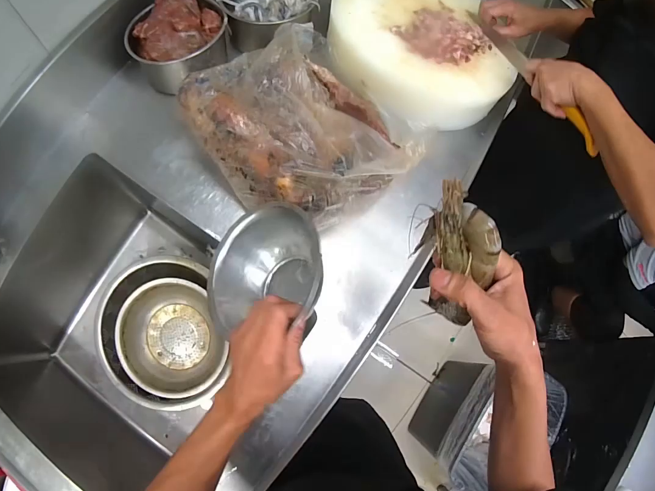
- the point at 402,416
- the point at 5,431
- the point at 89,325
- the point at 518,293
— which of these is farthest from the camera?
the point at 402,416

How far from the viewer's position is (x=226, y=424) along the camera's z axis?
0.34 metres

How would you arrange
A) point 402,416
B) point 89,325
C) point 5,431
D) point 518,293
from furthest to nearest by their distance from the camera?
point 402,416, point 89,325, point 5,431, point 518,293

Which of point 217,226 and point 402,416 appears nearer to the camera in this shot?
point 217,226

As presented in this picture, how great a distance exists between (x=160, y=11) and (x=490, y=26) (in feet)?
1.88

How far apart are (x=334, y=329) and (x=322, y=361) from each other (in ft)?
0.17

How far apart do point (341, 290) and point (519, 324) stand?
34.0cm

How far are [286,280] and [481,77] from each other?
1.544 feet

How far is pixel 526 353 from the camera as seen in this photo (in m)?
0.27

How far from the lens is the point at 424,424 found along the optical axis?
1.16 meters

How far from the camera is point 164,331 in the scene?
0.81 metres

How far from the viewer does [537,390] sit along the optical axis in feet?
0.90

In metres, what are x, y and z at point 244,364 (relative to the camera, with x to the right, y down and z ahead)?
(-0.081, 0.117, 0.348)

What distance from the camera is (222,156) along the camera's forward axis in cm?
47.0

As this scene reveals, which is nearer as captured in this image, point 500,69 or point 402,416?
point 500,69

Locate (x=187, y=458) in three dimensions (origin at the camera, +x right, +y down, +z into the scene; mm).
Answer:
(-141, 222, 322)

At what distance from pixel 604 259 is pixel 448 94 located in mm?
868

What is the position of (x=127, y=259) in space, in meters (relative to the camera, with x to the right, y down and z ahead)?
(-0.490, 0.029, 0.828)

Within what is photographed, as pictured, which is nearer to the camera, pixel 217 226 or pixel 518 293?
pixel 518 293

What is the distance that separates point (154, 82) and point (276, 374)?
1.804 ft

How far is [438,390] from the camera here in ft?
3.90

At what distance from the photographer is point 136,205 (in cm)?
83.8

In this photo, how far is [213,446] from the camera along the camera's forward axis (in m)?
0.33
